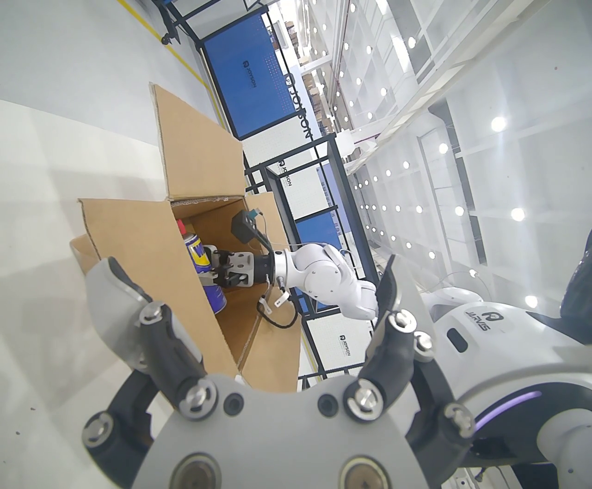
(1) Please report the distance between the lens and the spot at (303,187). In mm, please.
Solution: around 3308 mm
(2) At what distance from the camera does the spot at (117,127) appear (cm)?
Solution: around 124.5 cm
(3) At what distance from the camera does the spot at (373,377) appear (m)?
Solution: around 0.064 m
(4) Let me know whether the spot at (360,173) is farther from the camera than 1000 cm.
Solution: no
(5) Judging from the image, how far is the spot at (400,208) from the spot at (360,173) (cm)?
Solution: around 159.6 cm
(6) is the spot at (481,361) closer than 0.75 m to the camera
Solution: yes
